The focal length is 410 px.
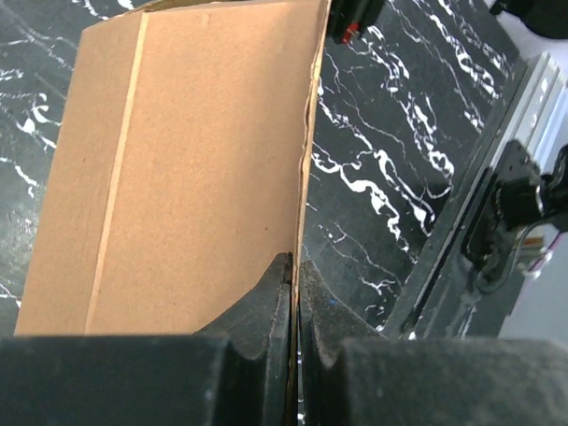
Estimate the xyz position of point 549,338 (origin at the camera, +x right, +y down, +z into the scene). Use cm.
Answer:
(35.9, 16.9, 52.3)

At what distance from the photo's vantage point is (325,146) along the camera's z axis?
1.307ft

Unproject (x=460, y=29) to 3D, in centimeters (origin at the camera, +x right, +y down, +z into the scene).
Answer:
(23.6, -24.6, 53.0)

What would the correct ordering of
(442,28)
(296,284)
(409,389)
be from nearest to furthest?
1. (409,389)
2. (296,284)
3. (442,28)

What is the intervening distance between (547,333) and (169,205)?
0.559 m

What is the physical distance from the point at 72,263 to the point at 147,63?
99 millimetres

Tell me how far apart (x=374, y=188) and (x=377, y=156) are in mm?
36

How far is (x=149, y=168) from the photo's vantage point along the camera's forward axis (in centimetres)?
18.0

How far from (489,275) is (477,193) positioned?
0.101 m

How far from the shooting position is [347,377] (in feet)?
0.107

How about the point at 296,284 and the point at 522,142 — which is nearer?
the point at 296,284

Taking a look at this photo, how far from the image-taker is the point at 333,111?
0.410 metres

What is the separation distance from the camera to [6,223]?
10.67 inches

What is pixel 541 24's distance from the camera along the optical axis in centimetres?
25.4

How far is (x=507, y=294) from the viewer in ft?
1.617

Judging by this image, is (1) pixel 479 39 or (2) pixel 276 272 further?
(1) pixel 479 39

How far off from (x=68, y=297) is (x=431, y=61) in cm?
47.3

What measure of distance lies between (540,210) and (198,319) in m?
0.441

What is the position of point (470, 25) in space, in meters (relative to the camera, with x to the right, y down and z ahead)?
(0.256, -0.257, 0.541)

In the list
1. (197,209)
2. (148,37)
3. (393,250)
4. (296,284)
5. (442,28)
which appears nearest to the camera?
(296,284)

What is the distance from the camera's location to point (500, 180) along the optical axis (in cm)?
50.8

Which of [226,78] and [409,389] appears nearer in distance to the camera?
[409,389]

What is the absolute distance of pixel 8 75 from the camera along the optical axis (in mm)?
284
